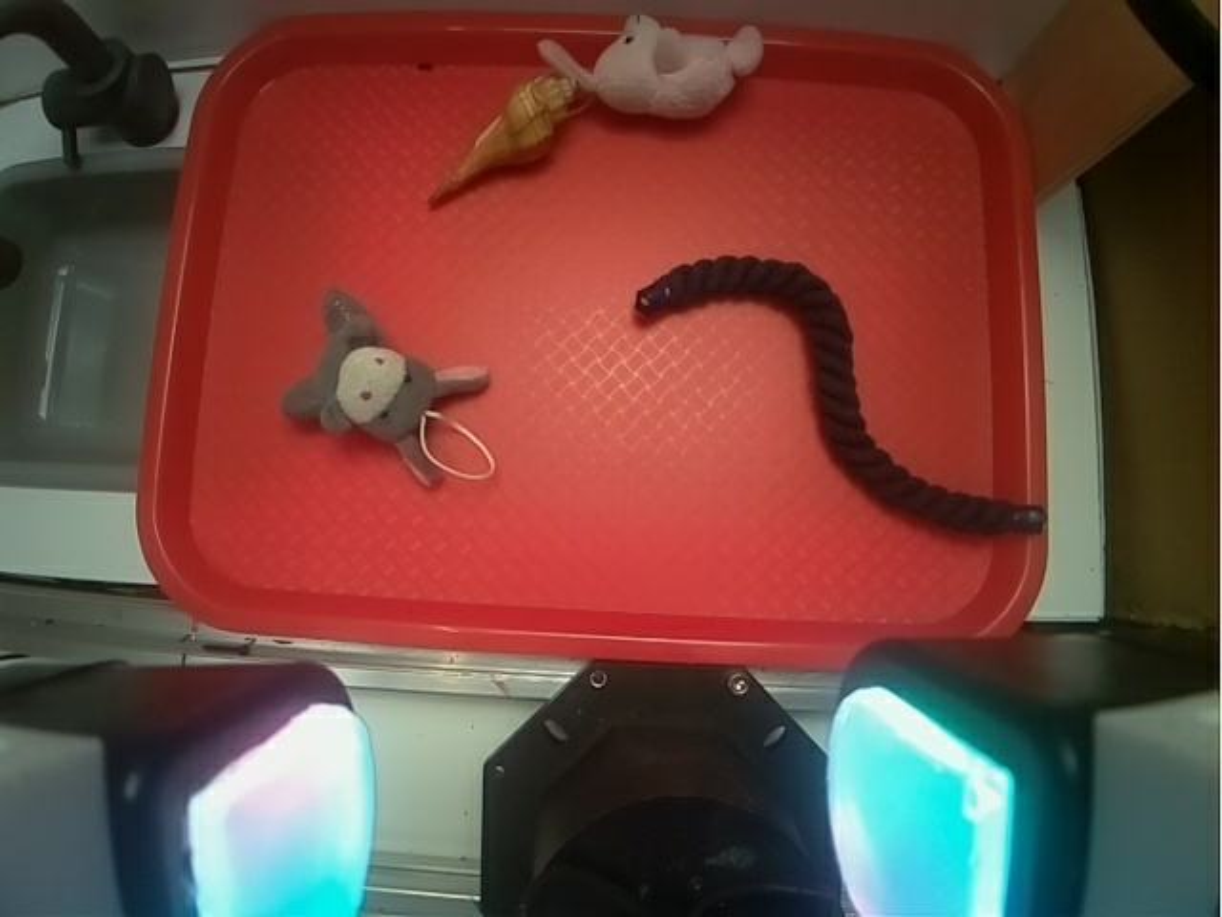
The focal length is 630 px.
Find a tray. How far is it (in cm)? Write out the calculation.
Pixel: (594, 600)
Edge pixels: (162, 315), (1039, 361)
Size in pixels = √((1039 - 162)² + (361 - 315)²) = 878 px
True size ≈ 41.4 cm
Distance = focal length · true size / size in pixels = 630 · 41.4 / 878 = 29.7 cm
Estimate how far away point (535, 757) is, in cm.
25.5
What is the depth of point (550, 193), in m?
0.300
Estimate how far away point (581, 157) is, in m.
0.301
